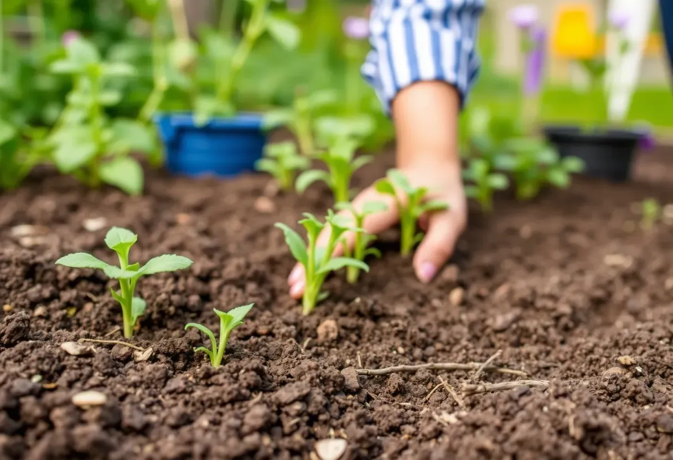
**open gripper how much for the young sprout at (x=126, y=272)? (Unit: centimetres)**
7.1 cm

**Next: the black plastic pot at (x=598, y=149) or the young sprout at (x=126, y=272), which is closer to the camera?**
the young sprout

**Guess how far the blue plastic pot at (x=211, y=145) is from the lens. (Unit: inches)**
41.2 in

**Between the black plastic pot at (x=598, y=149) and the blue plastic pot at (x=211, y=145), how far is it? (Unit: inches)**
19.2 in

